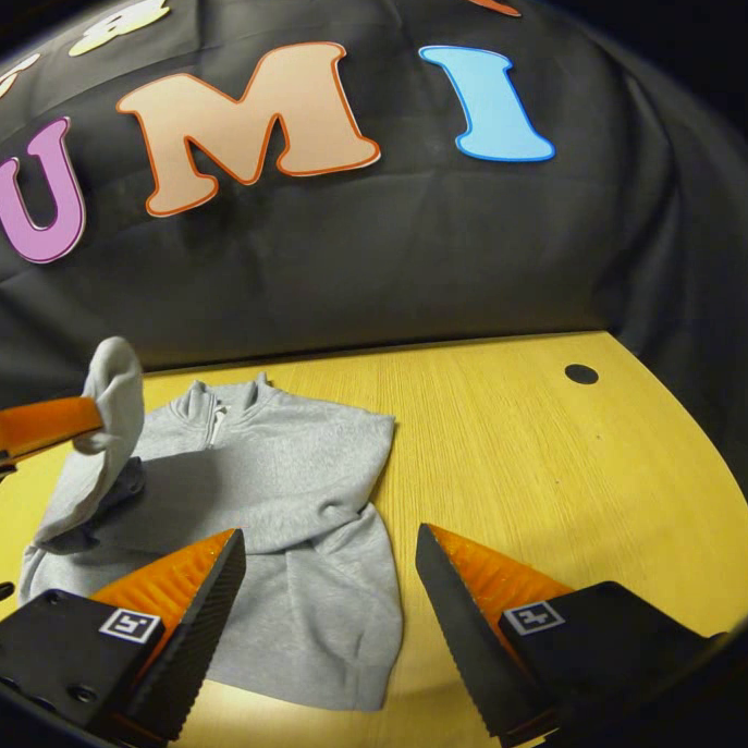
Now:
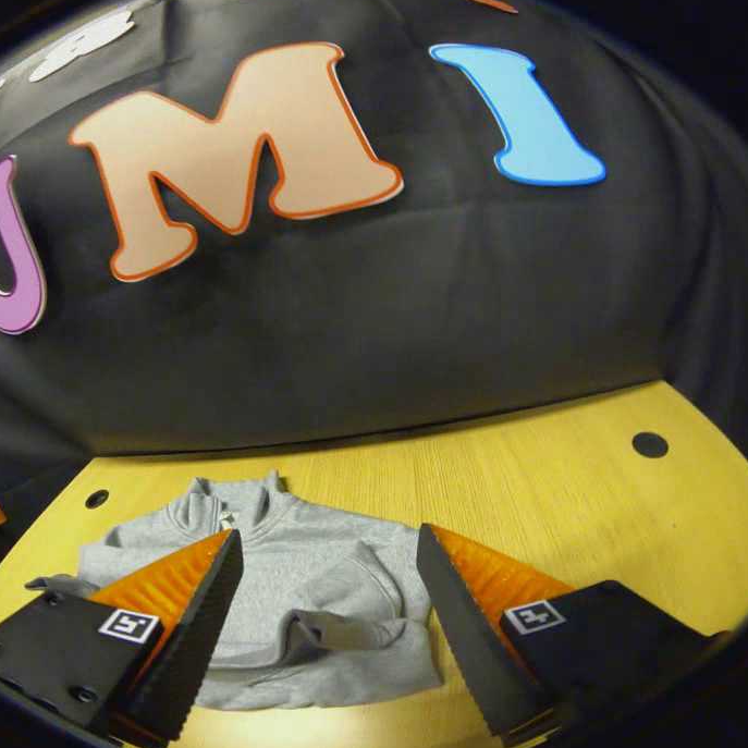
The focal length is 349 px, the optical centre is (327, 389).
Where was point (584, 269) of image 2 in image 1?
[527, 228]
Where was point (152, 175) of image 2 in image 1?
[186, 139]
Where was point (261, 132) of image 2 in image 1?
[275, 111]
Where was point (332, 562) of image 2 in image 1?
[308, 442]
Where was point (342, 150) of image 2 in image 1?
[335, 128]
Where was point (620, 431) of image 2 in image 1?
[554, 360]
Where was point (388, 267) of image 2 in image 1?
[363, 216]
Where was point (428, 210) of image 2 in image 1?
[399, 175]
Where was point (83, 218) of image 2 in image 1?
[124, 167]
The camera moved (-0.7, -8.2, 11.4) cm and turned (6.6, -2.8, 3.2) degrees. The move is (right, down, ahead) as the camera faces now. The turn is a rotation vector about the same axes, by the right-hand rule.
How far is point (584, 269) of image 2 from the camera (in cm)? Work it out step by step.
Match in image 1: (527, 228)
Lens distortion: too large to triangulate
Depth by eye ≈ 33.6 cm
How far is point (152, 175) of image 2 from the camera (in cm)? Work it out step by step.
Match in image 1: (186, 139)
Lens distortion: too large to triangulate
Depth by eye ≈ 30.3 cm
